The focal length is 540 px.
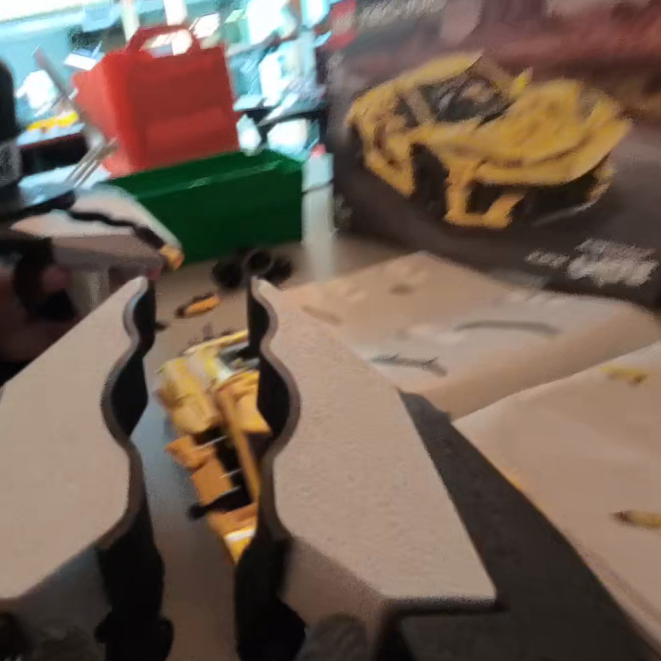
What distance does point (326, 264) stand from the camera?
2.085 ft

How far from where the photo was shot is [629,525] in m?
0.273

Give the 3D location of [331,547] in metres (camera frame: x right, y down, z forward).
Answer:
(-0.001, 0.028, 0.070)

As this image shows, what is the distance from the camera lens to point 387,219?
653 millimetres

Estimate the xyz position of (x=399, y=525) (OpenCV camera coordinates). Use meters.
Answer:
(0.008, 0.026, 0.075)

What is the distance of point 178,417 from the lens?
0.298 metres

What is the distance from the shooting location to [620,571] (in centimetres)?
25.3

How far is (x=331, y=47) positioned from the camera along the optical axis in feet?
2.112

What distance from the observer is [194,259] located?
0.684 meters

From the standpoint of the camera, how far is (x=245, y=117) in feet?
5.174

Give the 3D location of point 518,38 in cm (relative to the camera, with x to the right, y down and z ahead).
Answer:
(13.7, -23.1, 48.2)

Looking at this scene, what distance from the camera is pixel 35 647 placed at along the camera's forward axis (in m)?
0.057

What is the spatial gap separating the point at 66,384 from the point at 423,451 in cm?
6.0
